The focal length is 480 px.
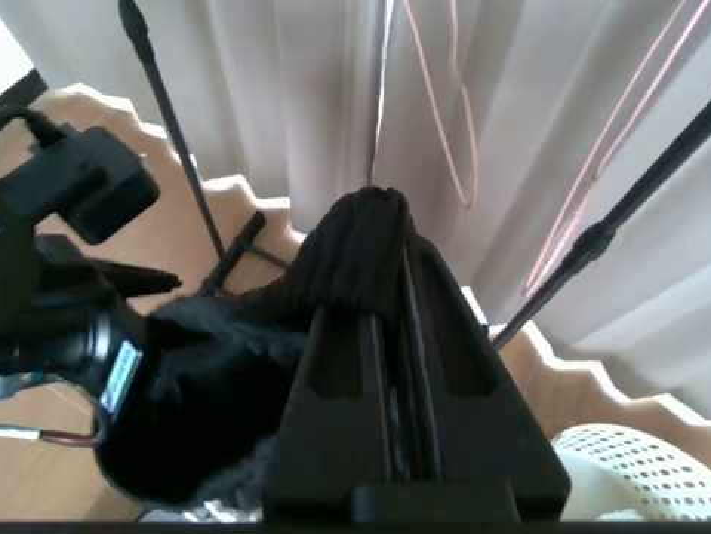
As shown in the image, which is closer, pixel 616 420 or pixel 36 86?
pixel 616 420

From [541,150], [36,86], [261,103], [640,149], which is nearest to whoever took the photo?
[640,149]

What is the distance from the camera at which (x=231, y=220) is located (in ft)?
5.09

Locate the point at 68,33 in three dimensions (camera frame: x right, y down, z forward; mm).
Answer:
(-852, -694, 1413)

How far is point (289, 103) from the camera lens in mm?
1015

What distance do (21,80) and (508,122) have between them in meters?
1.78

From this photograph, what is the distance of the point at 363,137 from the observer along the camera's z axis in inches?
39.50

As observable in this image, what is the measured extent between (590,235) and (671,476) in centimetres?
76.6

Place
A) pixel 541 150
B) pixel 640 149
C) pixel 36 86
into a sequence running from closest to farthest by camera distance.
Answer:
pixel 640 149 → pixel 541 150 → pixel 36 86

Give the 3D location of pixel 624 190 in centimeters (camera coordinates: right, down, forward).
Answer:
(43.9, -12.5, 78.9)

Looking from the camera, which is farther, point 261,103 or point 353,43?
point 261,103

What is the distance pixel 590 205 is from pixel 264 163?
845 millimetres

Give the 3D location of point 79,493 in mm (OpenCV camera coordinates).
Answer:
(-681, 557, 1172)

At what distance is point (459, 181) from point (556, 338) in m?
0.59

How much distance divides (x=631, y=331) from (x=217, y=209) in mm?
1225

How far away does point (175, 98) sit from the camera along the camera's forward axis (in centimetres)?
129.7

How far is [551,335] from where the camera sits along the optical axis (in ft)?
4.40

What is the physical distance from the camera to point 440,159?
1.00m

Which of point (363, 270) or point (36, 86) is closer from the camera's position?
point (363, 270)

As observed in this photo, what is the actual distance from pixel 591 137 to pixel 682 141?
351 mm

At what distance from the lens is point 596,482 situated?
1199mm

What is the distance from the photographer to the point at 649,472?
107.3 centimetres

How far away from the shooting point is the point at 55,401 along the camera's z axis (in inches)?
50.02
